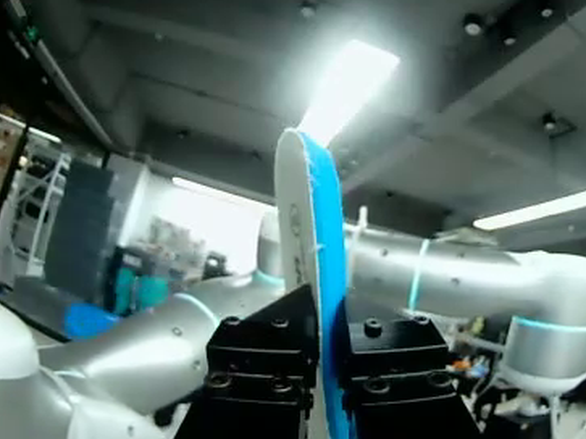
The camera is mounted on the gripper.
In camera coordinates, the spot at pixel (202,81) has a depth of 118.1in.
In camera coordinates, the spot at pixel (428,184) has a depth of 149.5in.
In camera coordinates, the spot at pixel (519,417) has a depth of 56.9in.
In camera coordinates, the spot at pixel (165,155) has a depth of 173.5in.
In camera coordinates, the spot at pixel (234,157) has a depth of 178.3in.
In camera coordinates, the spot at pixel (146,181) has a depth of 186.1in.
